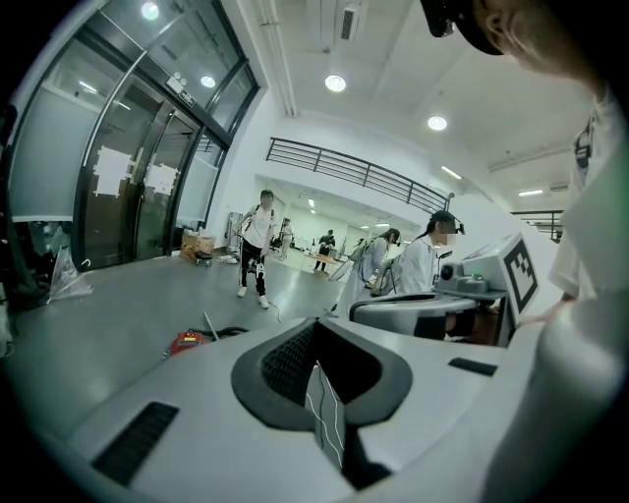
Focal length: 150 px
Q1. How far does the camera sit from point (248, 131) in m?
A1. About 2.81 metres.

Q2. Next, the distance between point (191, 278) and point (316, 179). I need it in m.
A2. Approximately 3.75 metres.

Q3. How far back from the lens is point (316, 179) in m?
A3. Somewhere near 3.98 metres.

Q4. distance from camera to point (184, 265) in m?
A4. Around 2.01 metres.

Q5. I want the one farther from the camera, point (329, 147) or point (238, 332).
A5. Point (329, 147) is further away.

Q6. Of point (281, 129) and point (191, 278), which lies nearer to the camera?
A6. Should be point (191, 278).

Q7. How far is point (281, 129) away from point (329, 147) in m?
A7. Straight line: 1.68 metres.

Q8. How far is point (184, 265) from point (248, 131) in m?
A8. My estimate is 3.25 metres.

